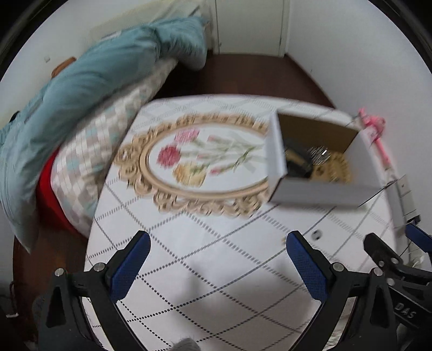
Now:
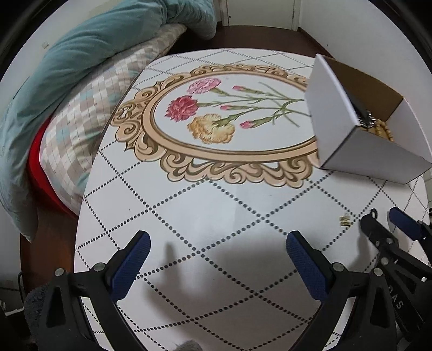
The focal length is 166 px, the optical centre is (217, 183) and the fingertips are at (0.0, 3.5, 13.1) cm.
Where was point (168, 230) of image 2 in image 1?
[159, 245]
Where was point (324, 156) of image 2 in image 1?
[270, 193]
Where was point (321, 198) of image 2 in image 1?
[266, 225]
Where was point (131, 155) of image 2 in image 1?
[132, 191]
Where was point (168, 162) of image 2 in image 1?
[159, 198]
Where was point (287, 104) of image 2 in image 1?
[249, 151]
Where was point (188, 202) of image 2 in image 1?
[172, 227]
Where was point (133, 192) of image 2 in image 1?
[134, 218]
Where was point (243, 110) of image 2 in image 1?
[214, 158]
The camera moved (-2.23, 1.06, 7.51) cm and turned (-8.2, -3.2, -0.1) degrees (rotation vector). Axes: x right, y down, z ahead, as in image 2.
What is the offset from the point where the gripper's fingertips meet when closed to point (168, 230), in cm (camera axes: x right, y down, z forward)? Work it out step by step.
Match in image 1: (159, 245)
Lens distortion: too large to triangulate
Depth by eye ≈ 14.4 cm
Right of the camera ≈ -4.5 cm
Down from the camera ≈ 4.3 cm
Offset = (right, down, depth) - fingertips = (-4.5, 4.3, 14.4) - (0.0, 3.5, 13.1) = (-4.5, 0.8, 1.3) cm
Is that point where the fingertips would close? maybe
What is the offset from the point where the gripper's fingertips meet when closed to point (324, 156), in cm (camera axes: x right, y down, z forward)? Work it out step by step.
Match in image 1: (270, 193)
Lens distortion: too large to triangulate
Depth by eye ≈ 13.7 cm
Right of the camera ≈ 10.6 cm
Down from the camera ≈ -2.7 cm
Offset = (right, down, depth) - fingertips = (10.6, -2.7, 13.7) - (0.0, 3.5, 13.1) = (10.6, -6.2, 0.6) cm
Is that point where the fingertips would close? no
